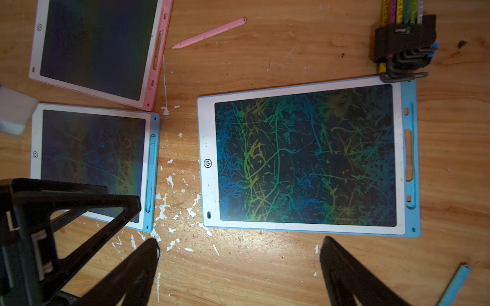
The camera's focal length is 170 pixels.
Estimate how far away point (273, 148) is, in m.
0.24
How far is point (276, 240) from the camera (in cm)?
25.0
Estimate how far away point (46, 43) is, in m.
0.33
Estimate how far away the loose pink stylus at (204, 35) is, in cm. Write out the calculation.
Actual size: about 12.3 cm
Edges: (172, 48), (246, 19)
Apparent size = sqrt((246 - 172)^2 + (48 - 19)^2) = 79 px
Depth = focal length * actual size / apparent size = 170 * 12.3 / 79 = 26.5 cm
